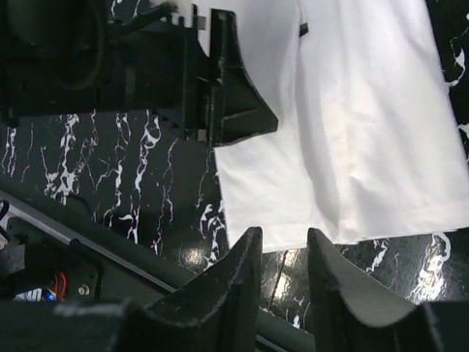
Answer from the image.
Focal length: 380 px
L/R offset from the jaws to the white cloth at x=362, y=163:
6.9 centimeters to the right
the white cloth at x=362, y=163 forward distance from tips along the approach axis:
15.3 centimeters
